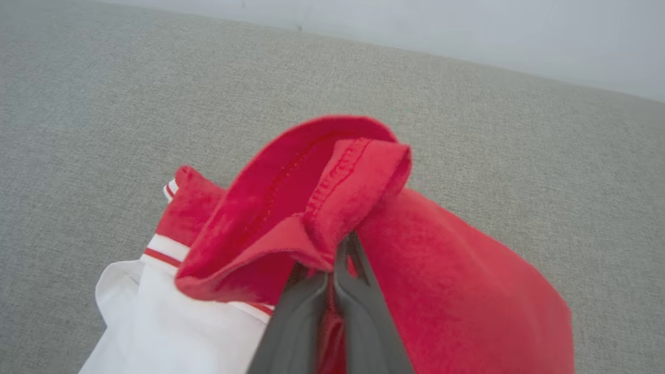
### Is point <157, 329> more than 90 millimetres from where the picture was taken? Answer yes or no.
yes

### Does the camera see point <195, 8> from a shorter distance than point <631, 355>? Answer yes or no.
no

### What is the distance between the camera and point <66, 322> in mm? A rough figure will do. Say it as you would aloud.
one hundred eighty-four millimetres

